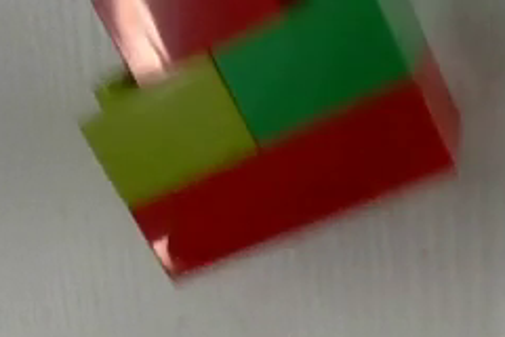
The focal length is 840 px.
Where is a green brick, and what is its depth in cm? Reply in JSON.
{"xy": [352, 38], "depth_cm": 14.4}
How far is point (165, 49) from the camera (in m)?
0.150
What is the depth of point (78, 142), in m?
0.202
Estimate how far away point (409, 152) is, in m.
0.151
